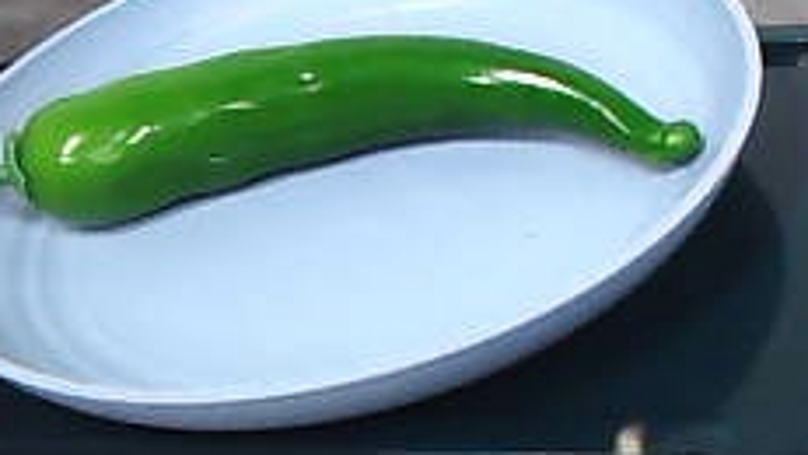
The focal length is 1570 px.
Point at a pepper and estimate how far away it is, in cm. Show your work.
Position in the image: (110, 155)
Opposite edges: (5, 154), (614, 90)
Size in the image = sqrt((614 - 5)^2 + (154 - 90)^2) = 612 px
Real size: about 14.1 cm
Depth = focal length * real size / size in the image = 1570 * 14.1 / 612 = 36.2 cm
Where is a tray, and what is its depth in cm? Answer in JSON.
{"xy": [757, 351], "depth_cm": 31.7}
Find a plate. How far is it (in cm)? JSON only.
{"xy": [369, 281], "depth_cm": 34.9}
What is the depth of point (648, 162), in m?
0.36
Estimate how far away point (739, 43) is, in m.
0.35
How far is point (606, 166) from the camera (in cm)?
36.7
